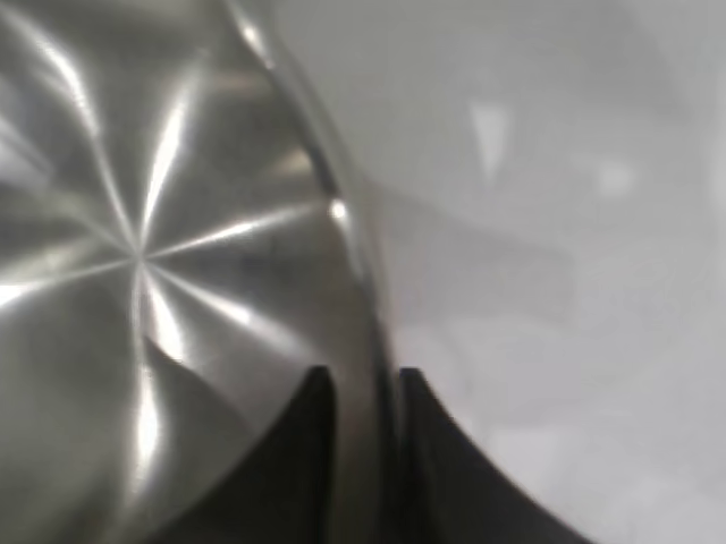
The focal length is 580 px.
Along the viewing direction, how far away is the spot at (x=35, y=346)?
14.2 cm.
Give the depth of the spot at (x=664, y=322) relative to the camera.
12.0 cm.
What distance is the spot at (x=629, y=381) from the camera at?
12.4 cm.
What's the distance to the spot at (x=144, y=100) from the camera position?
13.2 cm.
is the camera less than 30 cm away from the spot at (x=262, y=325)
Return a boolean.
True
